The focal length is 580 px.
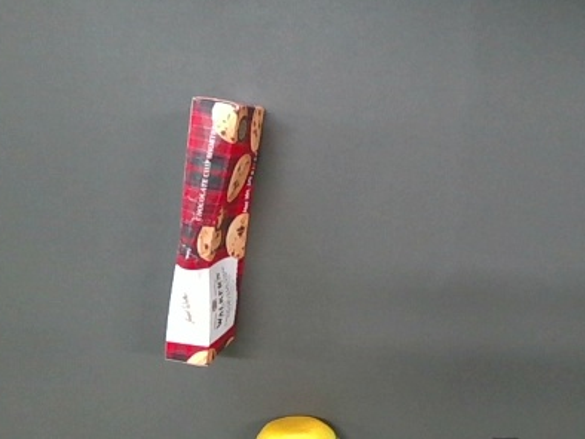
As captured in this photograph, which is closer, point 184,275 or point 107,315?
point 184,275

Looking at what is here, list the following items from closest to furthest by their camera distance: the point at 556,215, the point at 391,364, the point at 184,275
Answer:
the point at 184,275 < the point at 556,215 < the point at 391,364

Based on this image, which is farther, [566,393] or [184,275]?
[566,393]

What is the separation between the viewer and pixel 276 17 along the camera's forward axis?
0.54 metres

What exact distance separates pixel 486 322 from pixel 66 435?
44.9 cm

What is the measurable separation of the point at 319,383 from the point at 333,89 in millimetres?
290

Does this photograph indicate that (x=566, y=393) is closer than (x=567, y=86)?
No

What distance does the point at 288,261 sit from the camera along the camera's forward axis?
56.7 cm

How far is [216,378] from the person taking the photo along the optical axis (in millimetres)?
589

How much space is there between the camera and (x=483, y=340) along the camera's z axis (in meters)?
0.55

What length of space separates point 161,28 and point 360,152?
0.21 meters

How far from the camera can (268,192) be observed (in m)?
0.56

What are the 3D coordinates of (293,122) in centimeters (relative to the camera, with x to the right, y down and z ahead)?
(0.2, -9.0, 54.8)

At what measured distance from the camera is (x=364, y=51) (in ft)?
1.75

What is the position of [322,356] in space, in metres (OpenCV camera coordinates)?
(0.031, 0.139, 0.575)

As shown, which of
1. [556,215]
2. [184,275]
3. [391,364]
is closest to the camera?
[184,275]

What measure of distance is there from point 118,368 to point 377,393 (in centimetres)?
26.5

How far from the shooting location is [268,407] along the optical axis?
0.59 meters

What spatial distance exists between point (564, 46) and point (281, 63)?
26.0 cm

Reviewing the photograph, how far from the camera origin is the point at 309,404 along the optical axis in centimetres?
58.2

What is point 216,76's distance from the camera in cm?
55.0

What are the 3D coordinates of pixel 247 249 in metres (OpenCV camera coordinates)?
(-0.043, 0.030, 0.570)

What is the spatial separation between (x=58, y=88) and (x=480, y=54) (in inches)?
15.33
